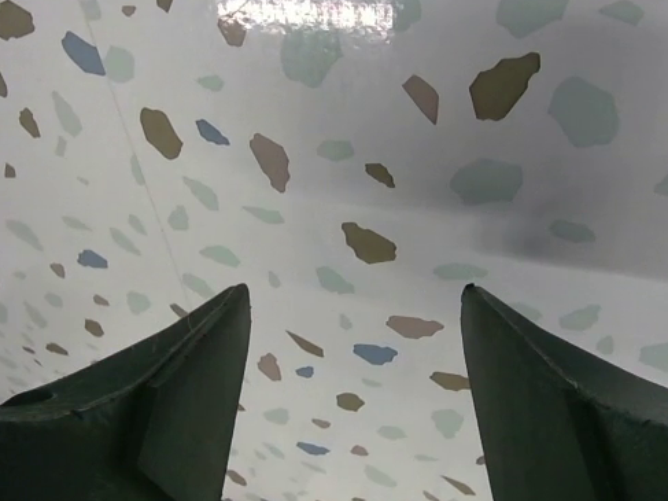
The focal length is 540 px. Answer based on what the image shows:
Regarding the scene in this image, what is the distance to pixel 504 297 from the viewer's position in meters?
0.169

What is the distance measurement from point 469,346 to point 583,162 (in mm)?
54

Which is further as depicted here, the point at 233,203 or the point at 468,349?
the point at 233,203

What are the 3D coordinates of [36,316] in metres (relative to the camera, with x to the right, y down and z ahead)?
(-0.168, 0.037, 0.312)

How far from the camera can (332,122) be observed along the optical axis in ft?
0.494

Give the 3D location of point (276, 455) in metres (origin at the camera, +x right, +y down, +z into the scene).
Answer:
(-0.033, 0.116, 0.312)

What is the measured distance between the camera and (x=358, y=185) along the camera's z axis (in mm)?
162

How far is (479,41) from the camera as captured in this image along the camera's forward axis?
0.396 feet

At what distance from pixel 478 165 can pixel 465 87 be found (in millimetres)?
22

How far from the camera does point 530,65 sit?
0.392 ft

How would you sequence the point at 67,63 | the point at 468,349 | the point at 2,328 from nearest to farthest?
the point at 468,349 < the point at 67,63 < the point at 2,328

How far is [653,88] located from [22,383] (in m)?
0.429

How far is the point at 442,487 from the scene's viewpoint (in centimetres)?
26.5

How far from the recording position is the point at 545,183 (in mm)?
137

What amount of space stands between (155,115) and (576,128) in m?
0.127

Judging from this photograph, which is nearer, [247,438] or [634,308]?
[634,308]

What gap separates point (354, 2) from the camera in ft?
0.413

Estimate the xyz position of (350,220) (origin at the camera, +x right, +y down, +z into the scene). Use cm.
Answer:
(0.5, -1.0, 17.2)

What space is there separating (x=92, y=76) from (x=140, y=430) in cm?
13.6

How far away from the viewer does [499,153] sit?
0.137m

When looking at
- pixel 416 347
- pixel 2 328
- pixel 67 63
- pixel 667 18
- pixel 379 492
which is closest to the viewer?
pixel 667 18

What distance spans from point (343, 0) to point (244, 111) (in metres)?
0.048

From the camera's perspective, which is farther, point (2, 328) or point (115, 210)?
point (2, 328)
